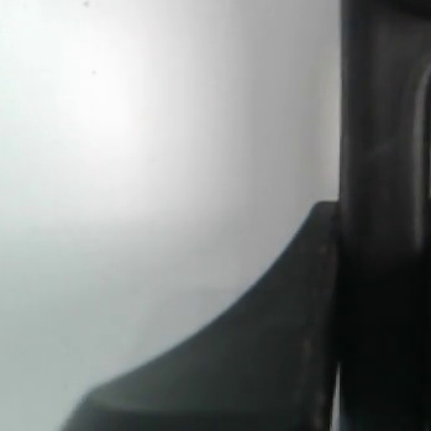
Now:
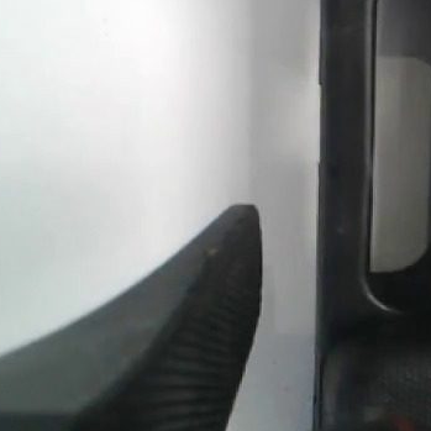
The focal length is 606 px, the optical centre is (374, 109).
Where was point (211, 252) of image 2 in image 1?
on the gripper
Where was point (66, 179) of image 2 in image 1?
out of view
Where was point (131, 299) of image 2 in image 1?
on the gripper
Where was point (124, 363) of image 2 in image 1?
on the gripper
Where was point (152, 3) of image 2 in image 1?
out of view
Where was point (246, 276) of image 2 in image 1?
on the gripper
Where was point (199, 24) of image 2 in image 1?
out of view
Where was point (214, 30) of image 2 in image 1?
out of view
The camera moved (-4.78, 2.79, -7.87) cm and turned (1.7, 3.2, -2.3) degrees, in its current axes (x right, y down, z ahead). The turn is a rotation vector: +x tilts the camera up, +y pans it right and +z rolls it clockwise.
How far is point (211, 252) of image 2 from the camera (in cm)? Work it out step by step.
Same point in image 1: it moves with the camera, so can't triangulate
Depth ≈ 9.4 cm
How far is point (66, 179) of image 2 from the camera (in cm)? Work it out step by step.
Same point in image 1: out of view, so can't triangulate
Depth ≈ 18.8 cm
